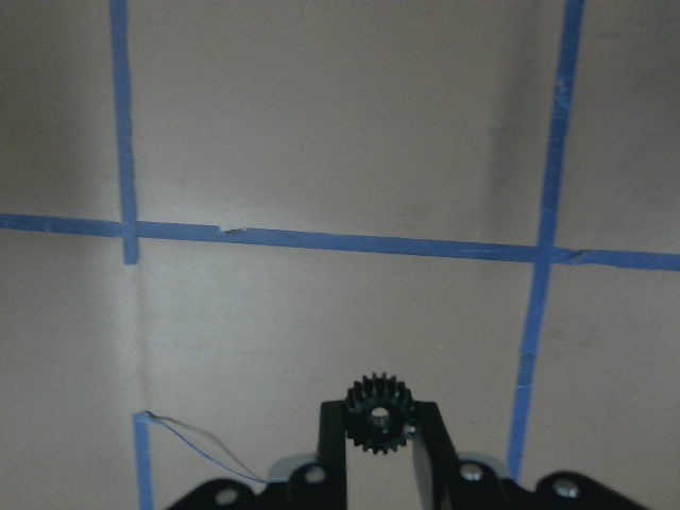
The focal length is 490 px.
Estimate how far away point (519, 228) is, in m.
0.286
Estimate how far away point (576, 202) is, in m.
0.280
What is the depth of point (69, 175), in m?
0.292
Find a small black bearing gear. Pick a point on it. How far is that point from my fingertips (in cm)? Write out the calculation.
Where the fingertips would meet: pixel (378, 432), depth ≈ 16.0 cm
Small black bearing gear: pixel (378, 403), depth ≈ 15.4 cm
Forward = object depth − fingertip depth = 15.4 − 16.0 = -0.6 cm
Right of the fingertips ≈ 0.0 cm
Down from the fingertips ≈ -1.2 cm
Total distance = √(forward² + right² + down²) = √((-0.6)² + 0.0² + (-1.2)²) = 1.3 cm
